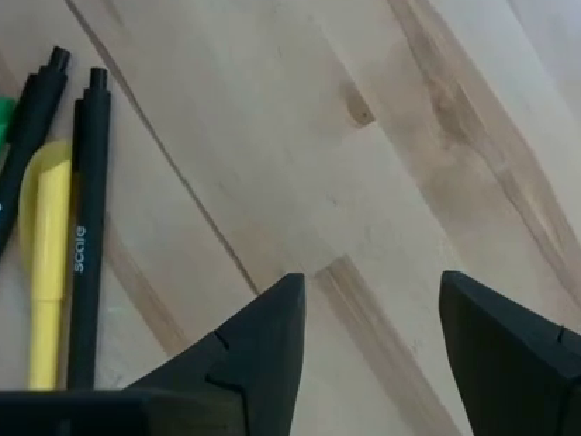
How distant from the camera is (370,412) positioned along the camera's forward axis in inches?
8.01

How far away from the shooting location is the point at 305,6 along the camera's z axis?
0.207m

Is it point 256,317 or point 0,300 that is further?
point 0,300

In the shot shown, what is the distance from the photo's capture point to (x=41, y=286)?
0.619ft

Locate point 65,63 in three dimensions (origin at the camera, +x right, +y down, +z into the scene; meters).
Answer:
(-0.090, -0.062, 0.196)

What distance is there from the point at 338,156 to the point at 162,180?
0.076m

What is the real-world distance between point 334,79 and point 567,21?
4.86 inches

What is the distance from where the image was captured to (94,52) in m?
0.201

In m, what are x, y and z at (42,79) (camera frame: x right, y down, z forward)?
(-0.097, -0.055, 0.192)

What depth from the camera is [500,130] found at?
211mm

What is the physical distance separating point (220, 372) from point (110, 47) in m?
0.179

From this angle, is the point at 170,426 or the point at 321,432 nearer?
the point at 170,426

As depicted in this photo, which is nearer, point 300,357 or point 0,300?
point 300,357

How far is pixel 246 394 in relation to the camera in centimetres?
5.8

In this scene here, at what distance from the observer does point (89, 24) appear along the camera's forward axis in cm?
20.1

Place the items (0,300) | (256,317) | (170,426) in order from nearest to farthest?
(170,426) → (256,317) → (0,300)

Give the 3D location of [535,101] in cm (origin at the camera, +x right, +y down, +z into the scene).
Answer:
(11.9, -5.7, 21.2)

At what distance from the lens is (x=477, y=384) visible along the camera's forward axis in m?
0.083

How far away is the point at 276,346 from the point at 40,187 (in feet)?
0.502

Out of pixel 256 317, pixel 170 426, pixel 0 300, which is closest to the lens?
pixel 170 426

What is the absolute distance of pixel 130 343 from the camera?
19.8 cm

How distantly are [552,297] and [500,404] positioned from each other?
163 millimetres

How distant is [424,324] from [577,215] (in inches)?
3.71
